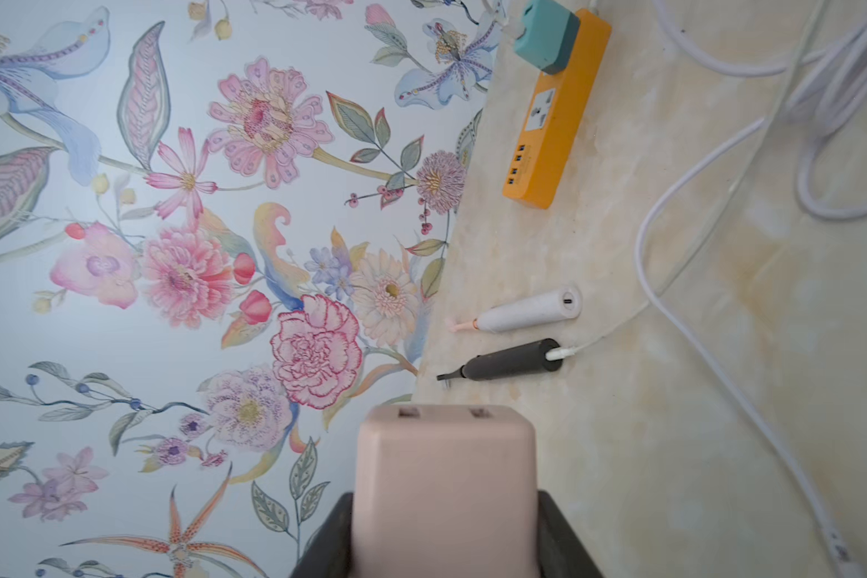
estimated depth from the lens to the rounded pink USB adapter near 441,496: 8 cm.
